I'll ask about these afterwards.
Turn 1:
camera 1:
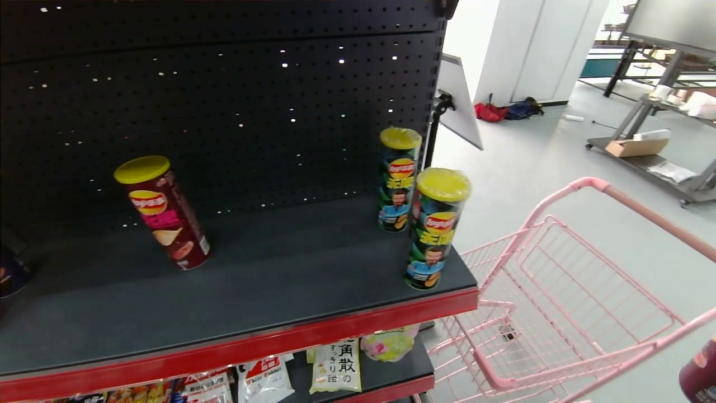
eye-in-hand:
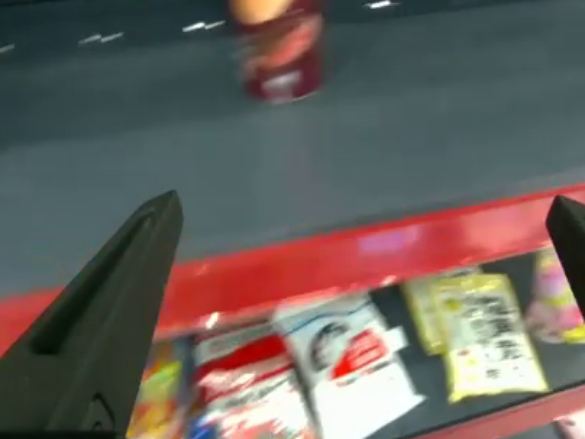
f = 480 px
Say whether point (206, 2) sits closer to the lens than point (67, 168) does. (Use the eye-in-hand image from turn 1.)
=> no
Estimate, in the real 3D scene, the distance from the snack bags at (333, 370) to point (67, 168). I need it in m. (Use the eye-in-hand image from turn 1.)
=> 0.413 m
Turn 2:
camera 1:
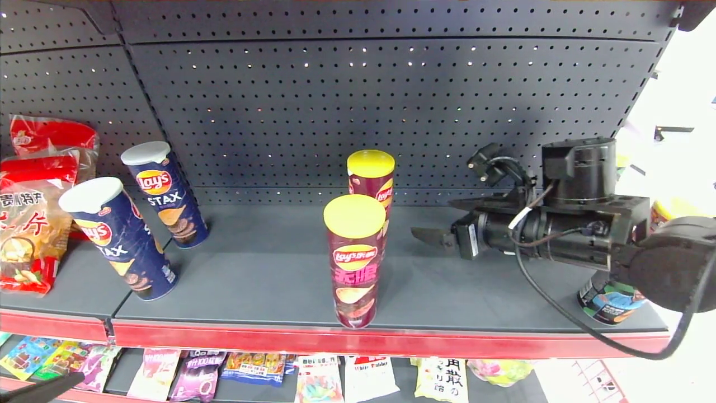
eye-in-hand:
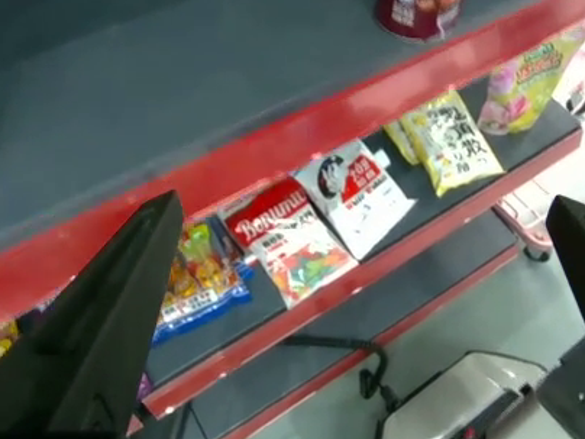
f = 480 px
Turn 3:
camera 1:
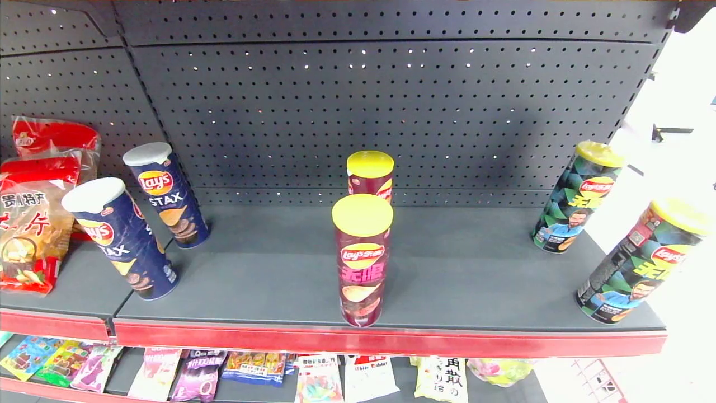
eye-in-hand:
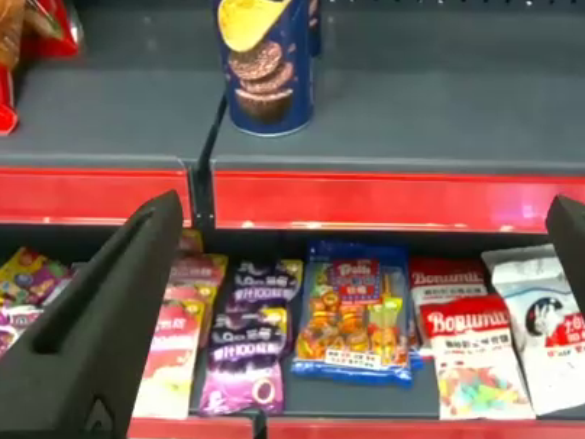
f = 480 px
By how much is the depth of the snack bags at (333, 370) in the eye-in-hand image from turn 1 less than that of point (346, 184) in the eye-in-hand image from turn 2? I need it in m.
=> 0.111 m
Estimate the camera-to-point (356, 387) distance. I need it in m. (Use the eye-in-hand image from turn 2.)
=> 1.125 m
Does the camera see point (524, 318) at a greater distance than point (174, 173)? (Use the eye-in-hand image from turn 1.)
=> yes
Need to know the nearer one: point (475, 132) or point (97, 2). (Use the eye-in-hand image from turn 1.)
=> point (475, 132)
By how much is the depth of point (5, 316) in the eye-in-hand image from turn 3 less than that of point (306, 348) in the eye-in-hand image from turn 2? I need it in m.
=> 0.304 m
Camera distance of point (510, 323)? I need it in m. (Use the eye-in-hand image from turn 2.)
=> 1.231 m
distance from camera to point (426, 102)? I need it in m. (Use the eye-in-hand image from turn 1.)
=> 0.381 m
